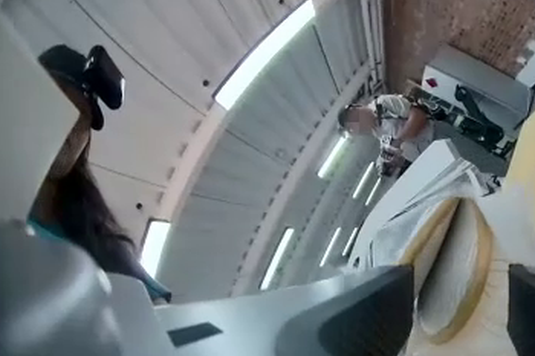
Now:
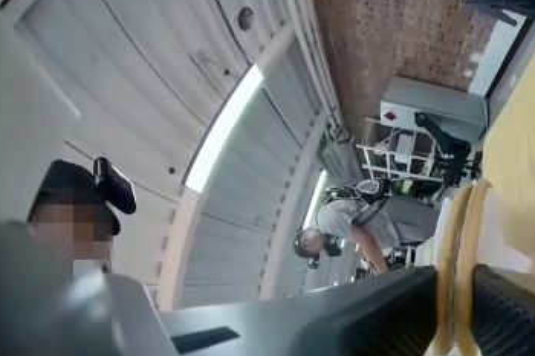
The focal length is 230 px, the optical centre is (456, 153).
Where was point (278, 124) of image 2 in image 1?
[321, 64]
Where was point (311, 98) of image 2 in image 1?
[358, 46]
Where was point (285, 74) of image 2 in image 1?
[338, 16]
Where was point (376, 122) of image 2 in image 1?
[417, 86]
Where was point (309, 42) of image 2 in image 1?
out of view
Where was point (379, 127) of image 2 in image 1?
[419, 92]
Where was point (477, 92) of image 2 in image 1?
[525, 81]
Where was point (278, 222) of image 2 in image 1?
[299, 158]
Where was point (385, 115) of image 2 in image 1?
[428, 81]
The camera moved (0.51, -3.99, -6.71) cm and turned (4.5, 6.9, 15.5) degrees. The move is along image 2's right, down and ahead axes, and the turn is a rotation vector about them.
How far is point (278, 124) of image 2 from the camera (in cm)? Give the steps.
Match in image 1: (321, 64)
Lens distortion: too large to triangulate
Depth by eye ~ 279.3 cm
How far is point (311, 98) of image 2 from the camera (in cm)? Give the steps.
Match in image 1: (358, 46)
Lens distortion: too large to triangulate
Depth by eye ~ 359.3 cm
